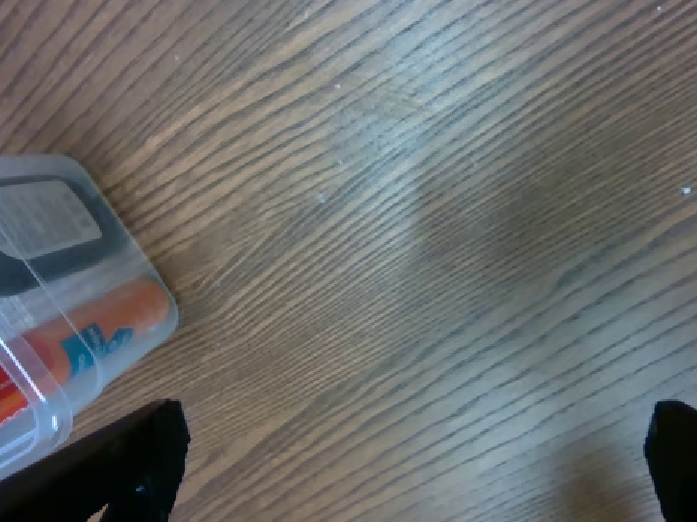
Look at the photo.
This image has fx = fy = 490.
The container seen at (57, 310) has a depth from the camera of 7.8 inches.
The bottle seen at (20, 223) sits 8.0 inches from the gripper's fingertips.
